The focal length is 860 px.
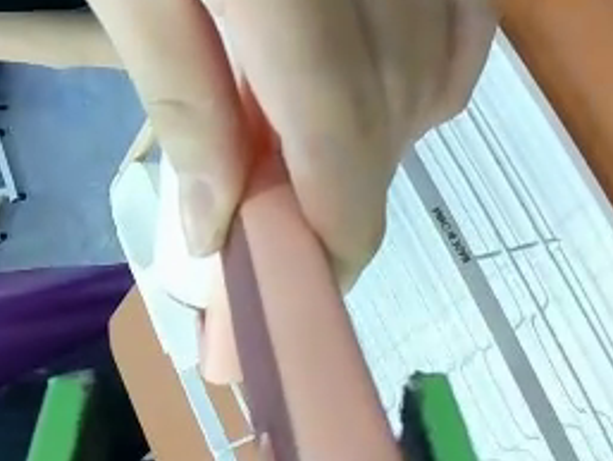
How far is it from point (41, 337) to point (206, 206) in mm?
1732

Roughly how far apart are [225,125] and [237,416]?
735 mm

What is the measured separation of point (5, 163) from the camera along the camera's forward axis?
11.959ft

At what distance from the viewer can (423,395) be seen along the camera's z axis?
157 millimetres

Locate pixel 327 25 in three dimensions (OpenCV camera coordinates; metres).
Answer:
(0.005, -0.043, 0.177)

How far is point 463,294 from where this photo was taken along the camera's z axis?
0.602m

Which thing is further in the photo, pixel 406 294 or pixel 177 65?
pixel 406 294

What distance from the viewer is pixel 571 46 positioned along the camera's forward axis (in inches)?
19.48

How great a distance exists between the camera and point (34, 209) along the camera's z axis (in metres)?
3.487

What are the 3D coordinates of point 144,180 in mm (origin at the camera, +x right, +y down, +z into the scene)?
(-121, -37, 637)

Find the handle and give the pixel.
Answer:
[318, 428]

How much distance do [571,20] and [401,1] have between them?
33.7 centimetres

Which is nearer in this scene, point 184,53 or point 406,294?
point 184,53

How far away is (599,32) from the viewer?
0.477 metres

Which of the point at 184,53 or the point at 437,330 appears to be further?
the point at 437,330

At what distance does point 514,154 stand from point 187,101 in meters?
0.384

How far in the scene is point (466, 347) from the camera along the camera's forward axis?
0.608 metres

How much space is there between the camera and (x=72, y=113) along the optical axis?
9.900 ft
